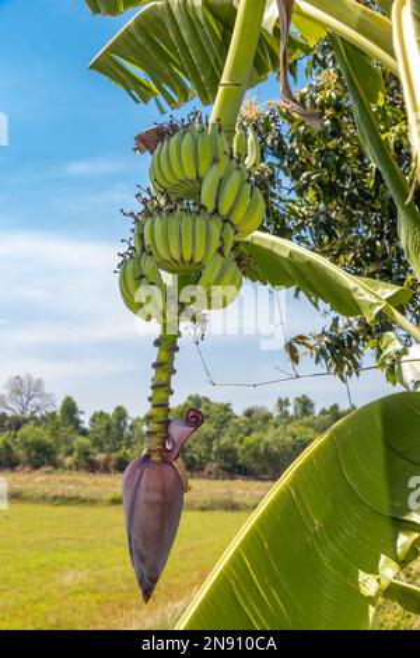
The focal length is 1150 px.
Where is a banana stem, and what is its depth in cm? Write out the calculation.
Position in the image: (161, 392)
Opposite edges: (154, 459), (165, 322)
Size in the image = √((165 - 154)² + (459 - 322)²) = 137 px
Real size ≈ 28.3 cm
Depth = focal length × real size / size in the image = 1150 × 28.3 / 137 = 237.6 cm
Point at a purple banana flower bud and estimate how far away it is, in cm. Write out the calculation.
Position in the image: (156, 504)
Opposite edges: (144, 601), (191, 409)
Size in the image = √((191 - 144)² + (601 - 409)²) = 198 px
Real size ≈ 39.1 cm
Depth = focal length × real size / size in the image = 1150 × 39.1 / 198 = 227.1 cm
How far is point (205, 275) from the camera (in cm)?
246.2
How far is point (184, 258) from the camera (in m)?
2.445
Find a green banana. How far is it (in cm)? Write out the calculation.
Position in the image: (252, 214)
Opposite edges: (244, 237), (261, 192)
Size in the image = √((261 - 244)² + (237 - 192)²) = 48 px
Real size ≈ 10.7 cm
Depth = focal length × real size / size in the image = 1150 × 10.7 / 48 = 256.4 cm
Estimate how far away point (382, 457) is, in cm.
270.7
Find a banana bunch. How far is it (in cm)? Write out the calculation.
Position in the image: (181, 240)
Opposite edges: (135, 241), (220, 238)
Size in the image = √((220 - 135)² + (241 - 238)²) = 85 px
Real size ≈ 18.1 cm
Depth = focal length × real size / size in the image = 1150 × 18.1 / 85 = 244.9 cm
